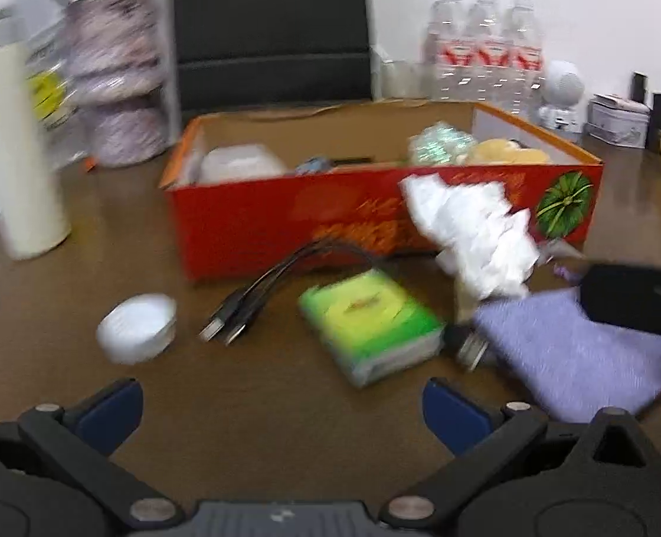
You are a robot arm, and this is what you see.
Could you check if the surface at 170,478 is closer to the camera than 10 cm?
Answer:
no
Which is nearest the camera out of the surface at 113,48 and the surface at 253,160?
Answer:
the surface at 253,160
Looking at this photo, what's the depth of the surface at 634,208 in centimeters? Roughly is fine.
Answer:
40 cm
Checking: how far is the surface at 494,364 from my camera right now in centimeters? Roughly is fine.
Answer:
22 cm
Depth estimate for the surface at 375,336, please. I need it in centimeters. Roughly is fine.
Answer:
21 cm
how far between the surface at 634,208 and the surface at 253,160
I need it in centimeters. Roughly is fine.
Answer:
41 cm
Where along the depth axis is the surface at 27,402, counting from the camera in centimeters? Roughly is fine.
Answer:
19 cm
